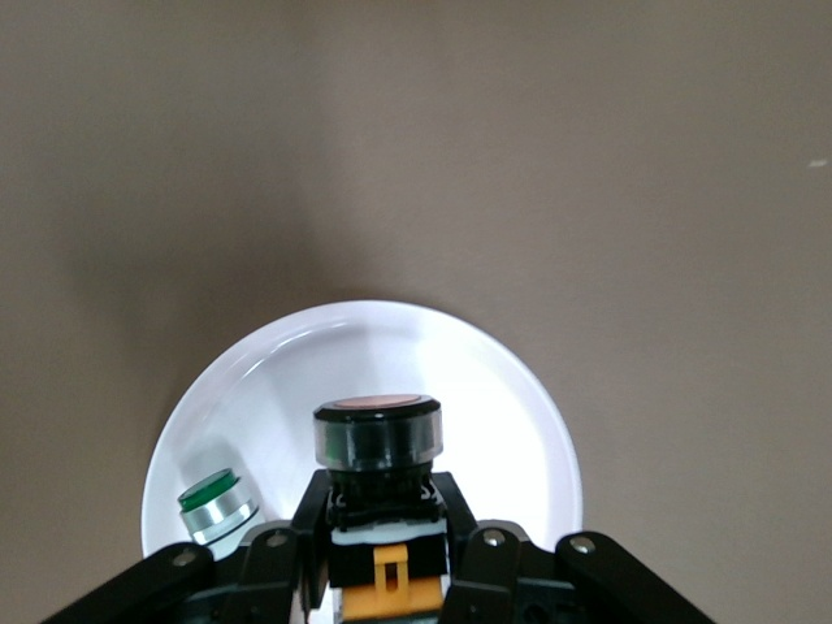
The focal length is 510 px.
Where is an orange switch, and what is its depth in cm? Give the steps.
Pixel: (377, 441)
Opposite edges: (315, 433), (442, 433)
Size in pixels = 442 − 315 = 127 px
Real size ≈ 3.3 cm
Distance from the camera = focal length × real size ÷ size in pixels = 510 × 3.3 ÷ 127 = 13.3 cm
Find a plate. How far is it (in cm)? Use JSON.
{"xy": [501, 389], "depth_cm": 21.9}
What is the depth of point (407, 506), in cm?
12.2
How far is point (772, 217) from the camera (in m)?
0.244
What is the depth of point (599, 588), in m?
0.096
